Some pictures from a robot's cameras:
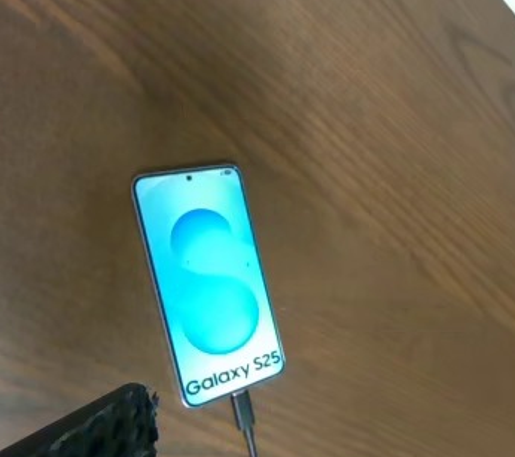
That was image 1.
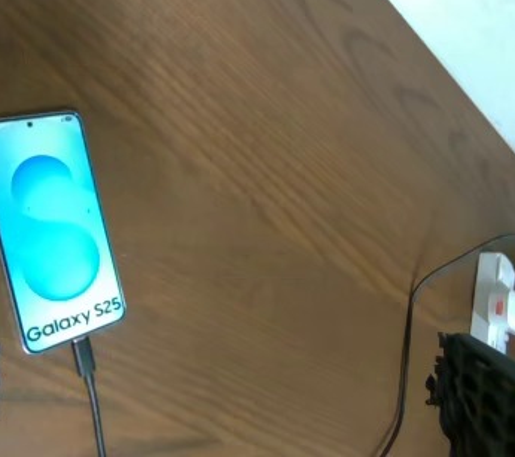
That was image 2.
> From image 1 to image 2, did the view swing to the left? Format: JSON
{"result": "no"}
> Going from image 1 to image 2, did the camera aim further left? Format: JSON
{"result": "no"}
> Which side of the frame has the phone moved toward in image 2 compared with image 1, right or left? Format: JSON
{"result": "left"}
